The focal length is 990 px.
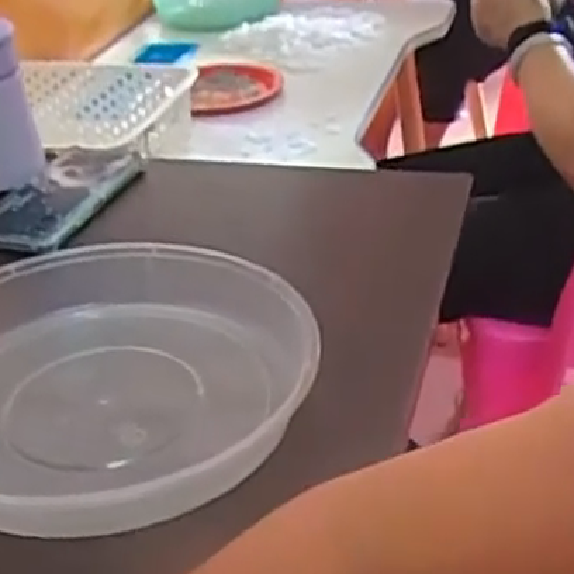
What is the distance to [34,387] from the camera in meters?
0.543

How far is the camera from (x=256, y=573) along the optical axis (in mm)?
317

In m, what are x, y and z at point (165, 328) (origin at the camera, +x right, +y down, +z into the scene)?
(-0.075, 0.026, 0.605)

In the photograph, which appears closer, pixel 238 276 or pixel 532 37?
pixel 238 276

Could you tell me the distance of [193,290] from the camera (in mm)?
617

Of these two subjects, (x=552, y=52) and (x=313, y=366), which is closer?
(x=313, y=366)

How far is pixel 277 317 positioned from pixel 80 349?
4.74 inches

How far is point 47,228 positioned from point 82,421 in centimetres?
23.1

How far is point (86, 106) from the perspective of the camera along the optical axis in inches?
43.36

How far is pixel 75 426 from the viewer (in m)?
0.519

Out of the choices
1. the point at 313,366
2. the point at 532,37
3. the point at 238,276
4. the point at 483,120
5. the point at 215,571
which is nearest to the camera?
the point at 215,571

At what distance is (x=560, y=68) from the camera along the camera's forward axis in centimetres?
111.9

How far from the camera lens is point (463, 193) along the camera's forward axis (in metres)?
0.748

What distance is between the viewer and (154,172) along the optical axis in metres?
0.821

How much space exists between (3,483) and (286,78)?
3.019 feet

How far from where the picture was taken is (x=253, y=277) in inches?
23.25

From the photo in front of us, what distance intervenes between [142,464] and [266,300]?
13.0 cm

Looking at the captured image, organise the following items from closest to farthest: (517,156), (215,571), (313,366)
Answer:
1. (215,571)
2. (313,366)
3. (517,156)

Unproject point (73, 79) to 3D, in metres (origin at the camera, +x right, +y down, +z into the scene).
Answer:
(-0.234, -0.227, 1.076)

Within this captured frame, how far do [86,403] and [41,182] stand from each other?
12.12 inches

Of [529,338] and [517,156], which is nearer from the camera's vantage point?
[529,338]

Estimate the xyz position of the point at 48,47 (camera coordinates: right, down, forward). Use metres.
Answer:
(-0.436, -0.437, 1.793)

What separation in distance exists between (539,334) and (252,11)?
0.780m
